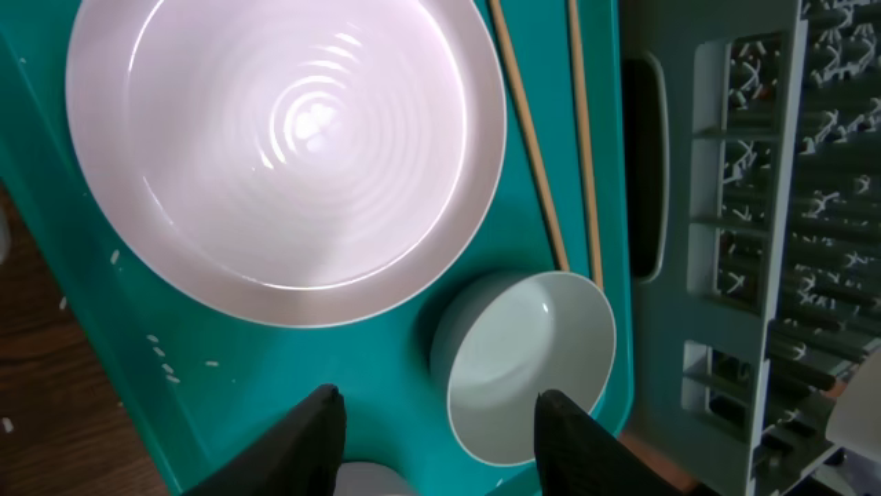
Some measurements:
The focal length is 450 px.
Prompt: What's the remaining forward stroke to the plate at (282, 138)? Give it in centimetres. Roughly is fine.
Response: 14 centimetres

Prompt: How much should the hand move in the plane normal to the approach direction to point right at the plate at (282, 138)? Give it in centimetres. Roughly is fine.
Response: left: 7 centimetres, up: 3 centimetres

